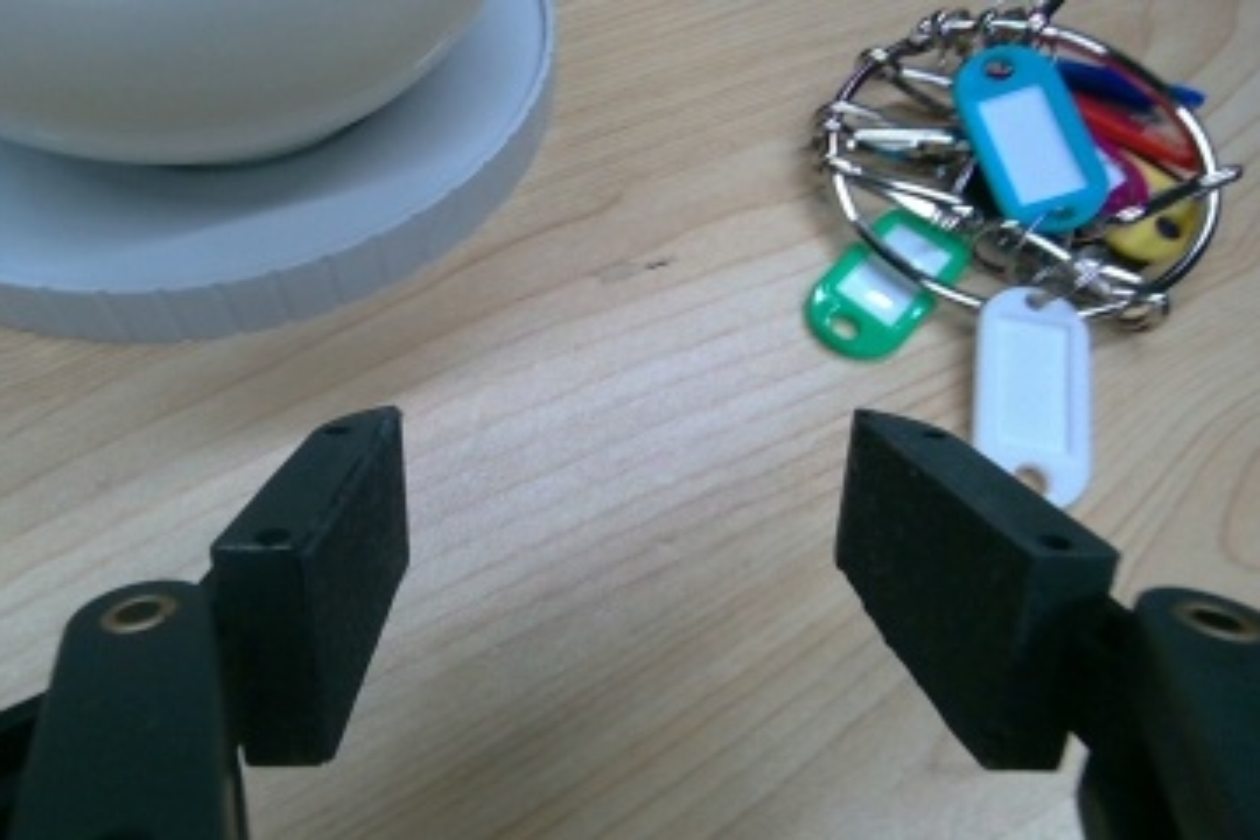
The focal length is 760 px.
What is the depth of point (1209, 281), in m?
0.174
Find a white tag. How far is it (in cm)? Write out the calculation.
Position in the image: (1034, 390)
Endpoints: (974, 397), (1090, 397)
Size in pixels = 1090 - 974 = 116 px
True size ≈ 2.2 cm
Depth = focal length · true size / size in pixels = 760 · 2.2 / 116 = 14.4 cm
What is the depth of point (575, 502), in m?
0.138
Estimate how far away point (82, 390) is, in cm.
14.2
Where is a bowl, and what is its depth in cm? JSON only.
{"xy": [117, 78], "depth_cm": 10.8}
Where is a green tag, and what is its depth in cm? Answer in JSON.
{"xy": [869, 306], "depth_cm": 16.1}
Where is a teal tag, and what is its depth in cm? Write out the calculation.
Position in the image: (1013, 99)
Endpoints: (978, 160), (1081, 117)
Size in pixels = √((1081 - 978)² + (160 - 117)²) = 112 px
True size ≈ 2.4 cm
Depth = focal length · true size / size in pixels = 760 · 2.4 / 112 = 16.3 cm
